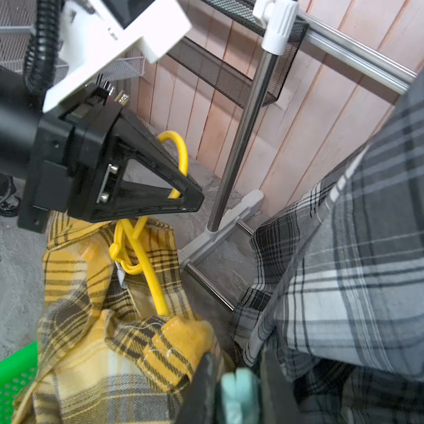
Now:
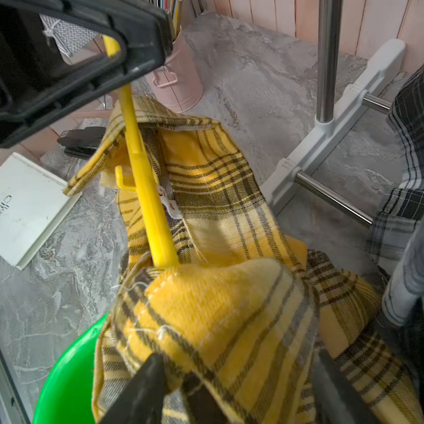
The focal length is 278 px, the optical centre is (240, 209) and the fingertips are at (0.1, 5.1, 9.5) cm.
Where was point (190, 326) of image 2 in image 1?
[186, 349]
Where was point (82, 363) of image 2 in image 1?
out of view
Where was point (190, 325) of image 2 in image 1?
[186, 349]
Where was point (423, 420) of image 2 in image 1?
out of view
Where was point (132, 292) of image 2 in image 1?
[145, 330]
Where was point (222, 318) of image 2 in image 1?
[199, 348]
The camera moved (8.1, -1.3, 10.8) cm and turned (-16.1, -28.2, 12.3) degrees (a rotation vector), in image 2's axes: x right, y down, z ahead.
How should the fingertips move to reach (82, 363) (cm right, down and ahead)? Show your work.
In image 1: out of view, so can't triangulate
Depth by eye ≈ 27.3 cm
Right of the camera ≈ -15.5 cm
Down from the camera ≈ 14.1 cm
From the fingertips = (right, down, depth) - fingertips = (-15.5, 14.1, 27.3) - (0.1, 5.1, 9.5) = (-15.6, 9.0, 17.8) cm
Between the fingers? no
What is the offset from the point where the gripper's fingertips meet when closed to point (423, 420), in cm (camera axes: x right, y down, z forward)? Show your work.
In image 1: out of view, so can't triangulate
Depth by eye ≈ 18.7 cm
Right of the camera ≈ 12.4 cm
Down from the camera ≈ 13.3 cm
From the fingertips = (right, down, depth) - fingertips = (12.4, 13.3, 18.7) - (0.1, 5.1, 9.5) = (12.3, 8.2, 9.2) cm
Between the fingers? no
